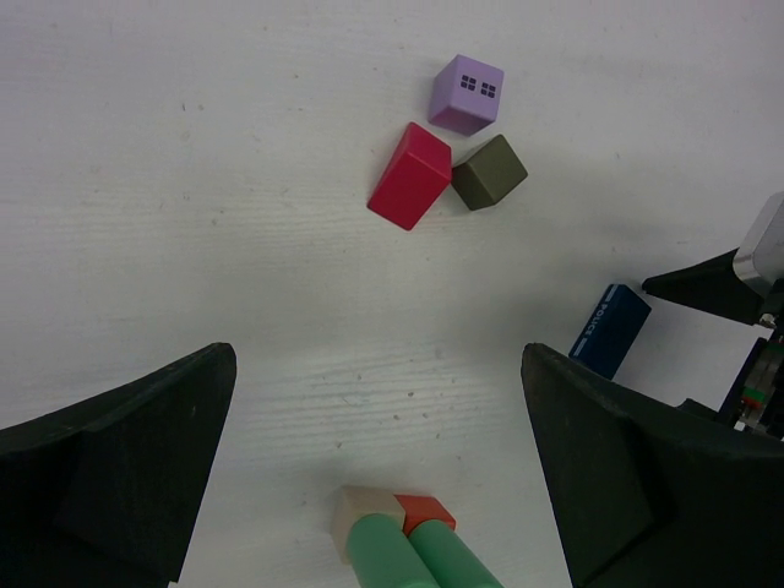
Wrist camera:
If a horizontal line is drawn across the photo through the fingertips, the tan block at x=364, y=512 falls below it.
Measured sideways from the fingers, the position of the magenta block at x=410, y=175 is 15 millimeters right.
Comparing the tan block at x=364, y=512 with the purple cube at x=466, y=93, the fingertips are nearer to the tan block.
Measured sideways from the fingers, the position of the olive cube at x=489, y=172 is 58 millimeters right.
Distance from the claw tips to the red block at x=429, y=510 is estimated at 152 millimeters.
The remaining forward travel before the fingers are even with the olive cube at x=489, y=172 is 145 millimeters.
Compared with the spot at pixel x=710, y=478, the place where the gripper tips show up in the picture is higher.
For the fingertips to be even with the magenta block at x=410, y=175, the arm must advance 136 millimeters.
